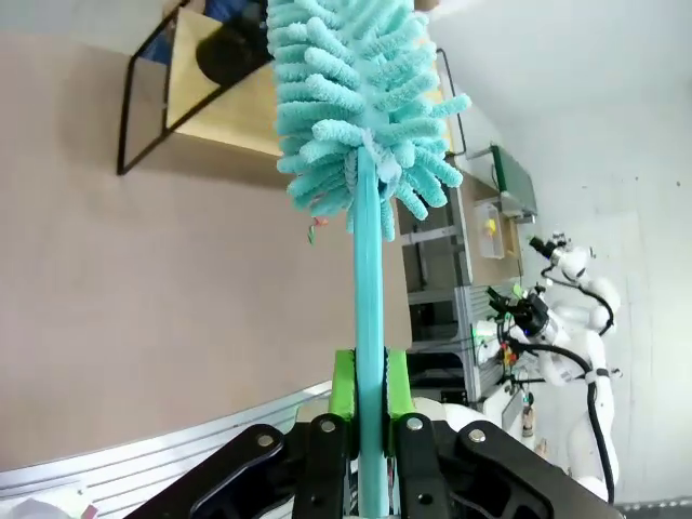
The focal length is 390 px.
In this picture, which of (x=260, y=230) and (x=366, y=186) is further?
(x=260, y=230)

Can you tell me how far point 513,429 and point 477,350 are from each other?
77.1 centimetres

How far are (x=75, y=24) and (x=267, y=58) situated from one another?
1530 mm

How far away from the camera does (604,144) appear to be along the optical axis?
9.414ft

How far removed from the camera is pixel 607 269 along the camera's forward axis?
2981 millimetres

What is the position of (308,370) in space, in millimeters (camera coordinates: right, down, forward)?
(-78, 209, 760)

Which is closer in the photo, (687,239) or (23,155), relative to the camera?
(23,155)

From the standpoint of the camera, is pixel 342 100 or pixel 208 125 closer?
pixel 342 100

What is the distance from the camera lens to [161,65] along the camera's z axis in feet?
1.849

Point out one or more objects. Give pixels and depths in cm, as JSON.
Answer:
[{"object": "teal duster", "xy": [357, 97], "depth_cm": 14.1}]

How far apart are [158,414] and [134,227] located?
276 mm

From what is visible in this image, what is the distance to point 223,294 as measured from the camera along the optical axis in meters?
0.628

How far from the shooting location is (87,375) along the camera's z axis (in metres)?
0.425

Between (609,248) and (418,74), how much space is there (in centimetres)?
362.5

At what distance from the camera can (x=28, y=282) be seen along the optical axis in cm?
37.8

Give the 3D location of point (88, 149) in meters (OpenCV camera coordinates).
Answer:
(-0.373, -0.166, 0.459)

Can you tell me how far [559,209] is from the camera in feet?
10.652

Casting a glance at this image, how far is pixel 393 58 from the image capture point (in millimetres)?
144
